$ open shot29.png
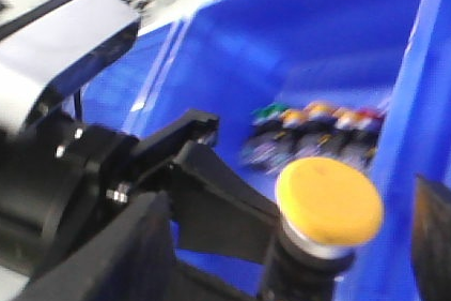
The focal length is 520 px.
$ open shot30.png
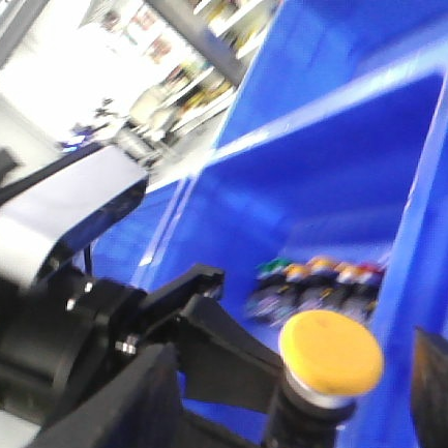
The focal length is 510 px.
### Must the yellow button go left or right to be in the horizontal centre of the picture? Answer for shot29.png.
left

